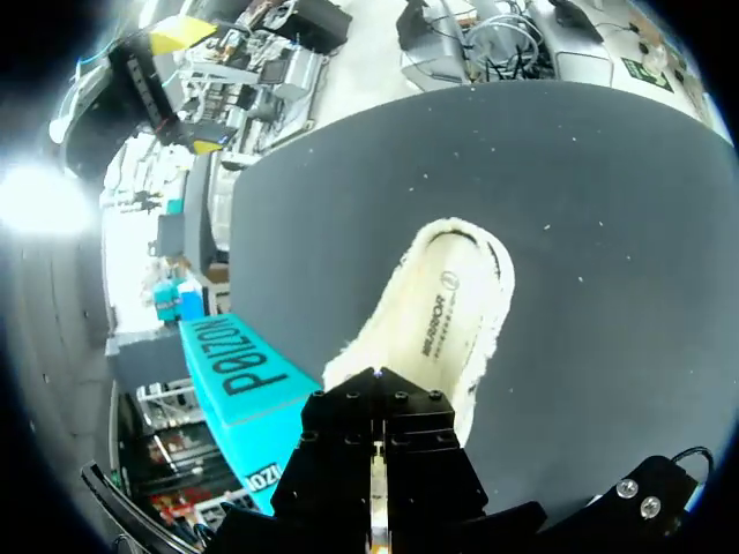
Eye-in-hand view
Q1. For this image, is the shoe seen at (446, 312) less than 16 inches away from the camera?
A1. yes

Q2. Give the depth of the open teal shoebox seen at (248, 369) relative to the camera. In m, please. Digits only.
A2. 0.328

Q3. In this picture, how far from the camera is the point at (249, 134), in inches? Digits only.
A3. 82.8

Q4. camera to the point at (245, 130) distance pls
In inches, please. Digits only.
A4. 85.7

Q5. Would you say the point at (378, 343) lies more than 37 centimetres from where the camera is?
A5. no

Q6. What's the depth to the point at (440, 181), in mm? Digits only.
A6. 189

